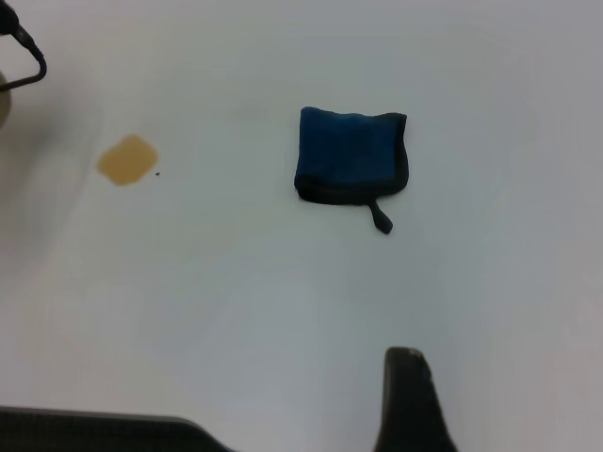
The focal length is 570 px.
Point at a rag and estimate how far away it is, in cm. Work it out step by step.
Location: (350, 154)
Edge pixels: (297, 164), (408, 175)
Size in pixels = sqrt((408 - 297)^2 + (175 - 164)^2) = 112 px
True size ≈ 11.0 cm
Depth = focal length * true size / size in pixels = 570 * 11.0 / 112 = 56.0 cm
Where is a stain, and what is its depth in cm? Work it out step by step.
Location: (127, 158)
Edge pixels: (107, 177), (151, 145)
Size in pixels = sqrt((151 - 107)^2 + (177 - 145)^2) = 54 px
True size ≈ 5.8 cm
Depth = focal length * true size / size in pixels = 570 * 5.8 / 54 = 61.2 cm
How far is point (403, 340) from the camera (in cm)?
47.8
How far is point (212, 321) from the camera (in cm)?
49.7
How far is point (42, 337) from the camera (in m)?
0.497
